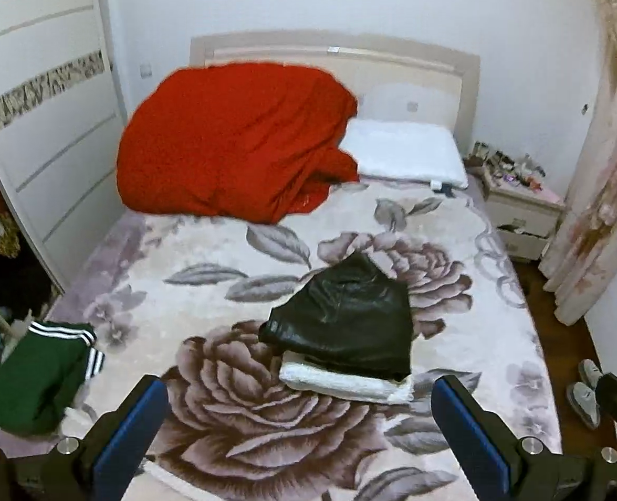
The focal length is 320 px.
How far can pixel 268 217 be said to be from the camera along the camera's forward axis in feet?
2.916

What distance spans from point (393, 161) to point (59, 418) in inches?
46.30

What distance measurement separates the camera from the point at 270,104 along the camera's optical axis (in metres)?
0.989

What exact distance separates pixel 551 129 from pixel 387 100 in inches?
31.76

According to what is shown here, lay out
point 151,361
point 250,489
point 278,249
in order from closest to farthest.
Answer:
point 250,489, point 151,361, point 278,249

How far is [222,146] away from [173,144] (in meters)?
0.175

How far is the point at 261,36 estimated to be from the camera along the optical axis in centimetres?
113.9

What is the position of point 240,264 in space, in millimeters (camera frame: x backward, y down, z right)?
(-753, 32, -161)

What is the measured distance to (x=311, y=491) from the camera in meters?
0.394

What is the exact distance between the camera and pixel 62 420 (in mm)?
422

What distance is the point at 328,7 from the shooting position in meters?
1.063

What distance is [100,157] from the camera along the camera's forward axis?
1184 millimetres

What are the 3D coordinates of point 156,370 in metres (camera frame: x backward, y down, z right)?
(-0.538, 0.224, -0.292)

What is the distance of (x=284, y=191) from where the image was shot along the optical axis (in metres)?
0.925

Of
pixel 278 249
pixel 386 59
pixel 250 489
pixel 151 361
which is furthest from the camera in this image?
pixel 386 59

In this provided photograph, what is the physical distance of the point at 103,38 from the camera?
0.983 meters

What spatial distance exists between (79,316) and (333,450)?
642mm

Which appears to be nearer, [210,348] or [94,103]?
[210,348]

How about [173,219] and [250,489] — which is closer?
[250,489]

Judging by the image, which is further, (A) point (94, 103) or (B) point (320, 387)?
(A) point (94, 103)

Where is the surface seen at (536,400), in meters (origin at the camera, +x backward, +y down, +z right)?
(-0.473, 0.283, 0.459)

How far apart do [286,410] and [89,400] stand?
39.2 cm

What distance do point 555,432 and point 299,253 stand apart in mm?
709
